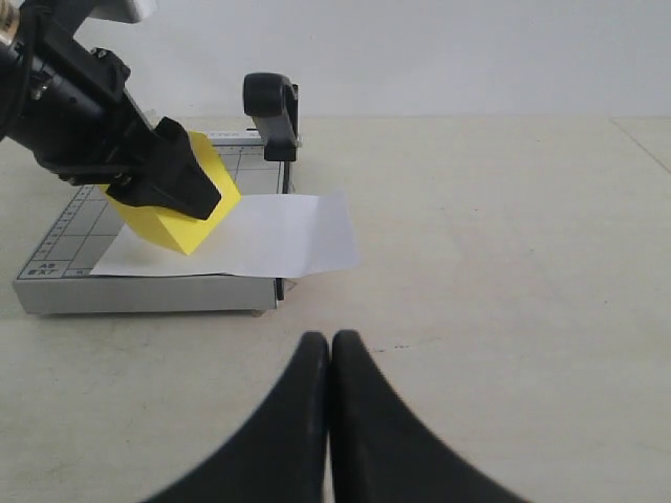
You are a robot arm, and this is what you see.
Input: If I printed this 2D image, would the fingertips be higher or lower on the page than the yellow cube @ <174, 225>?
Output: Lower.
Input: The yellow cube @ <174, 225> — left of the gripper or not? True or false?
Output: True.
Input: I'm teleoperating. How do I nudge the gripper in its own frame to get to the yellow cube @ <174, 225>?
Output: Left: 10.2 centimeters, down: 4.4 centimeters, forward: 22.5 centimeters.
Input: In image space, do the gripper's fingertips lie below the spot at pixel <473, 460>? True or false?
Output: False.
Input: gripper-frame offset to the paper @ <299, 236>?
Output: Left: 2.1 centimeters, down: 6.9 centimeters, forward: 27.1 centimeters.
